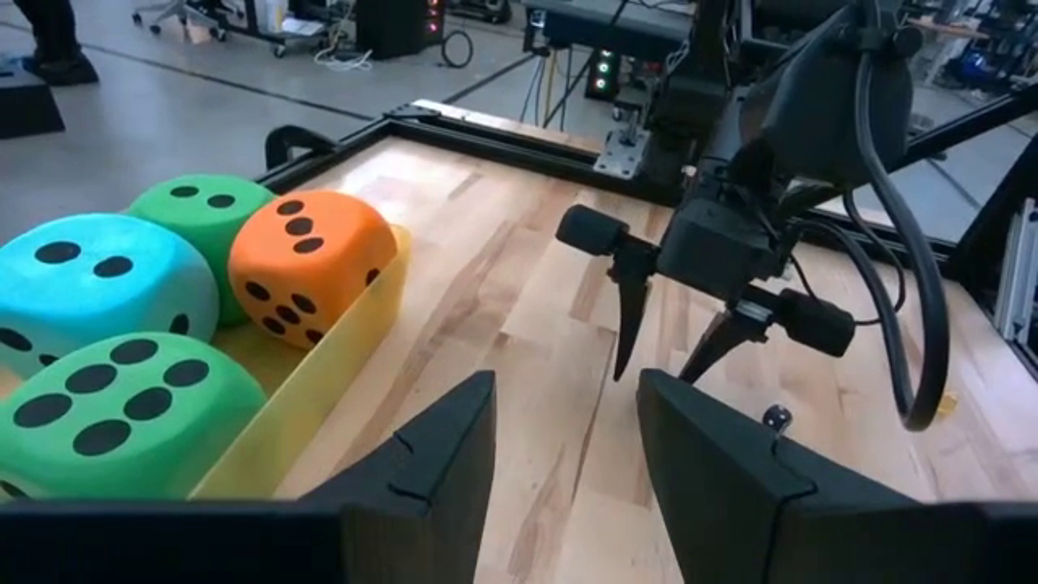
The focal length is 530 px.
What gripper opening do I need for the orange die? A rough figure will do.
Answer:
Around 102 mm, I'd say.
